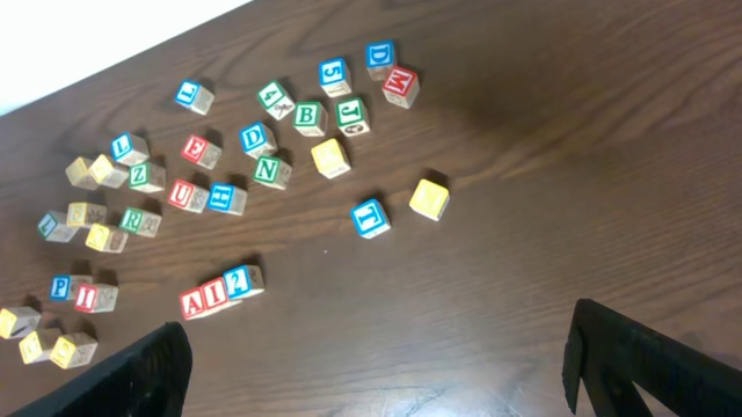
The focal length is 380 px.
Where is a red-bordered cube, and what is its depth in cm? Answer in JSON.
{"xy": [400, 87], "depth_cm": 40.4}
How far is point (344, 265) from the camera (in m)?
0.412
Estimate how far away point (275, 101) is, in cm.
44.1
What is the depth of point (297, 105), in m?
0.432
